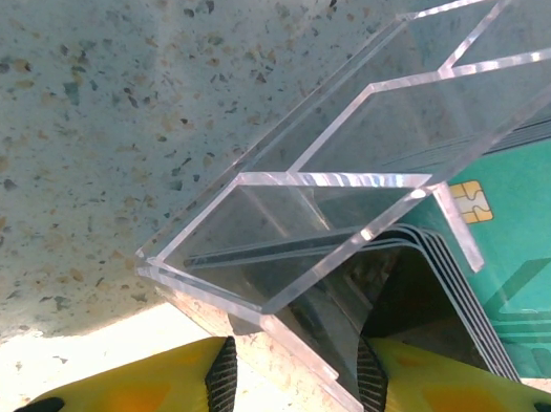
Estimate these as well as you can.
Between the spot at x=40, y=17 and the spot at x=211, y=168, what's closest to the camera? That would be the spot at x=40, y=17.
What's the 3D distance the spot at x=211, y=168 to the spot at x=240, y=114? Just about 1.5 cm.
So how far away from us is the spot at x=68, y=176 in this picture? Looks like 8.7 cm.
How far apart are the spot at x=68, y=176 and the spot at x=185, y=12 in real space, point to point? Around 4.2 cm, point to point.
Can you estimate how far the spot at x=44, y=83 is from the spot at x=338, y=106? About 6.6 cm apart.
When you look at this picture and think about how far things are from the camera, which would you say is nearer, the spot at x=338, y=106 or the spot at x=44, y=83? Closer: the spot at x=44, y=83
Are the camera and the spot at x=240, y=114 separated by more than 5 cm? Yes
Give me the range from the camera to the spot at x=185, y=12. It's 8.6 cm away.
